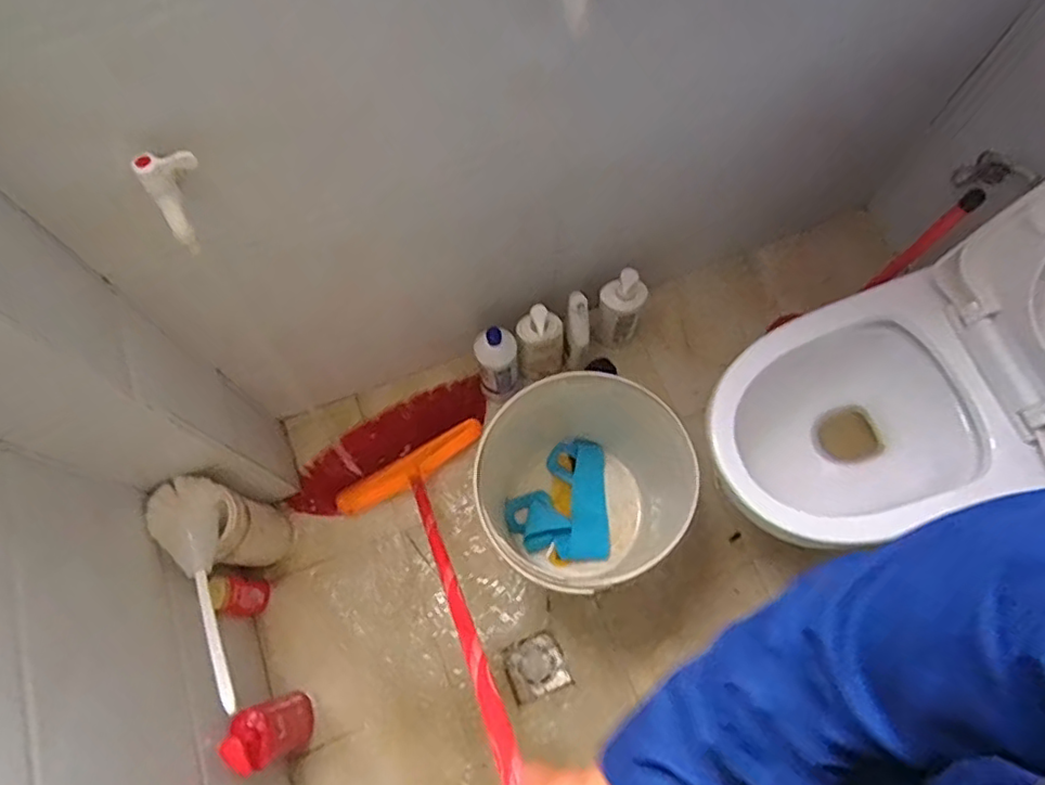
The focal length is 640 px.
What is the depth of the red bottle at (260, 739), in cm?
99.5
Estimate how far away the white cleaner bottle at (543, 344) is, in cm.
120.3
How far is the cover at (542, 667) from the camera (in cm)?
114.8
